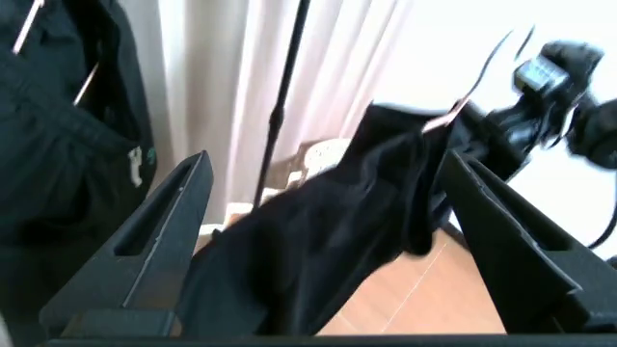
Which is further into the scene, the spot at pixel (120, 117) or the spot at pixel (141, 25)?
The more distant is the spot at pixel (141, 25).
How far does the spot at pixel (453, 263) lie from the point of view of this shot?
I'd say 1.652 meters.
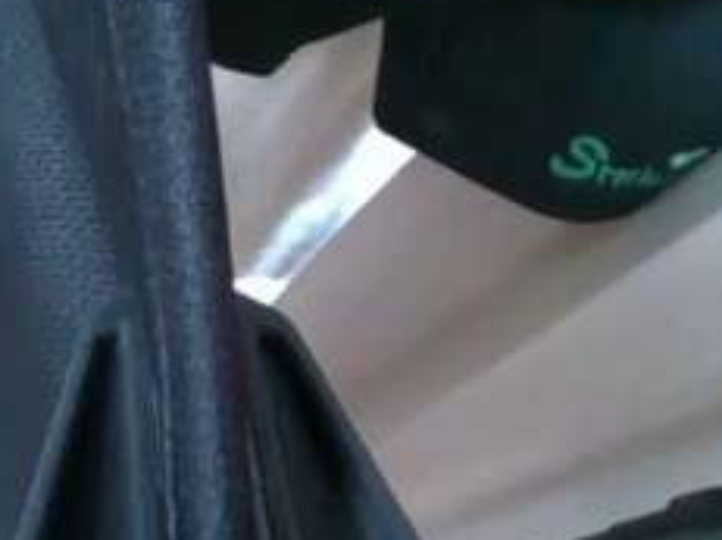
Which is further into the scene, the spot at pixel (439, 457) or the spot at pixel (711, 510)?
The more distant is the spot at pixel (439, 457).
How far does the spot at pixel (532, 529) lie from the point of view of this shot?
I'd say 0.968 meters.
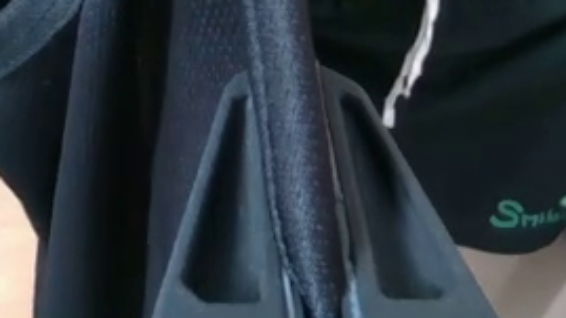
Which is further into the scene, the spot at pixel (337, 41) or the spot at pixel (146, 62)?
The more distant is the spot at pixel (337, 41).
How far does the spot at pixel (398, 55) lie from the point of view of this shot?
I'd say 0.609 meters.
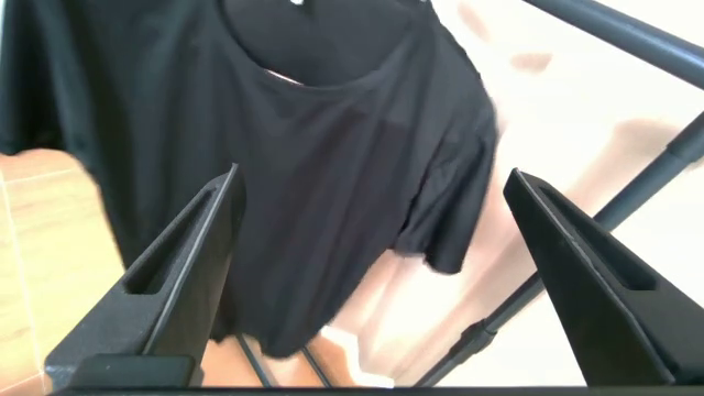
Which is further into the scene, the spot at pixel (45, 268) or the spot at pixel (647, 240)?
The more distant is the spot at pixel (45, 268).
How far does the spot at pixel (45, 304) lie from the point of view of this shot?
I'd say 1.070 meters.
